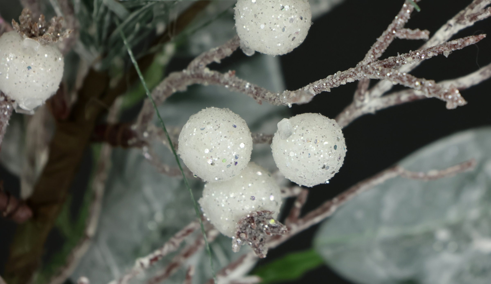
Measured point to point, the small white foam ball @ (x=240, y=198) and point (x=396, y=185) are 6 centimetres apart.
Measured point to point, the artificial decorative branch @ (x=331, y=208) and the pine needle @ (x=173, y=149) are 4 centimetres apart.
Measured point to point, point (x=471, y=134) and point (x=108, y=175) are 8 centimetres apart.
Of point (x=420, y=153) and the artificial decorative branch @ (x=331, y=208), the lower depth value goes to the artificial decorative branch @ (x=331, y=208).
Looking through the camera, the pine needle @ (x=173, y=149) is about 8 centimetres away.
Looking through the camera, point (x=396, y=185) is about 12 centimetres away.
